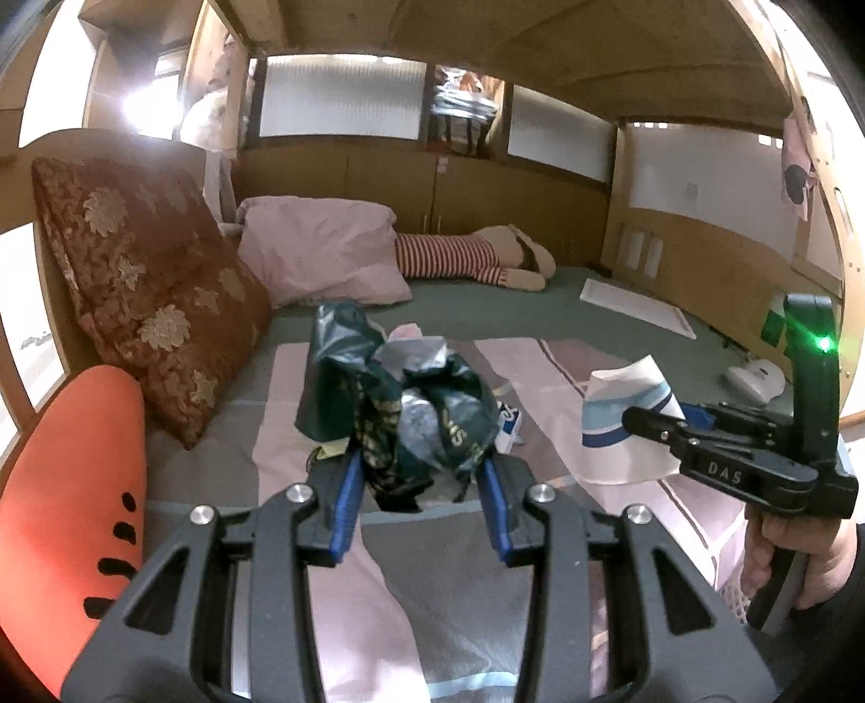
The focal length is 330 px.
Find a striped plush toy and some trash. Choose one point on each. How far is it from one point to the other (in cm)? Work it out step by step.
Striped plush toy: at (500, 254), depth ≈ 115.7 cm
Trash: at (419, 413), depth ≈ 9.6 cm
Difference across the image ≈ 46.8 cm
Depth difference = 115.7 − 9.6 = 106.1 cm
Total distance = √(difference across the image² + depth difference²) = √(46.8² + 106.1²) = 116.0 cm
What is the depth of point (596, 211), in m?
1.56
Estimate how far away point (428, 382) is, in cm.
10.4
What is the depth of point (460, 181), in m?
1.34
